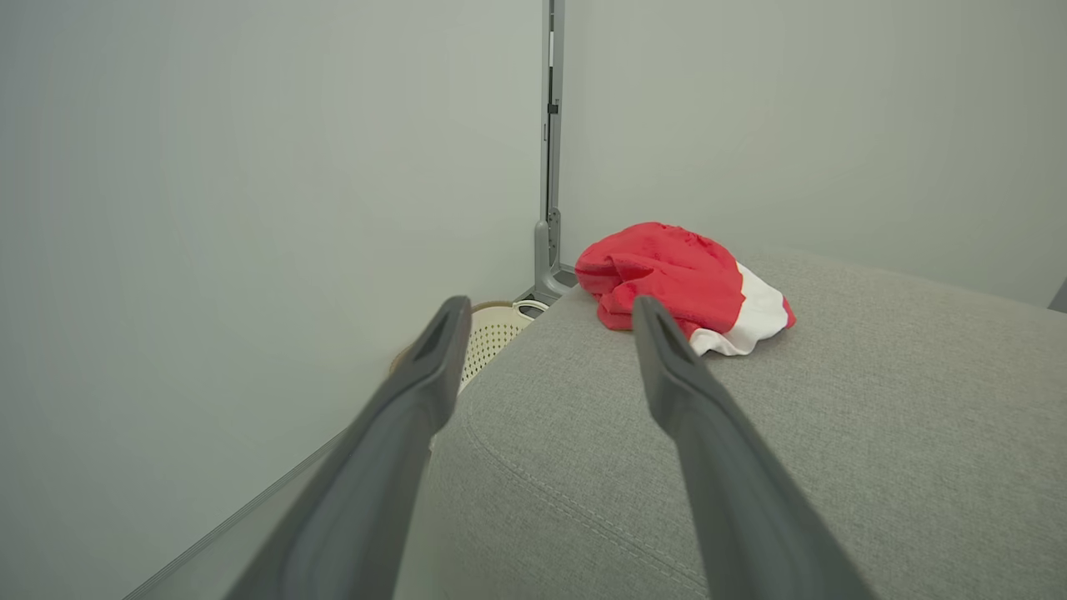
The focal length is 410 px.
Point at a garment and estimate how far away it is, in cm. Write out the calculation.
Pixel: (671, 279)
Endpoints: (579, 259), (795, 320)
Size in the image = √((795 − 579)² + (320 − 259)²) = 224 px
Real size ≈ 20.2 cm
Depth = focal length × real size / size in the image = 410 × 20.2 / 224 = 37.0 cm
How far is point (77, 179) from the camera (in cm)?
30.9
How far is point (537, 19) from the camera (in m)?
0.746
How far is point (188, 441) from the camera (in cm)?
43.9
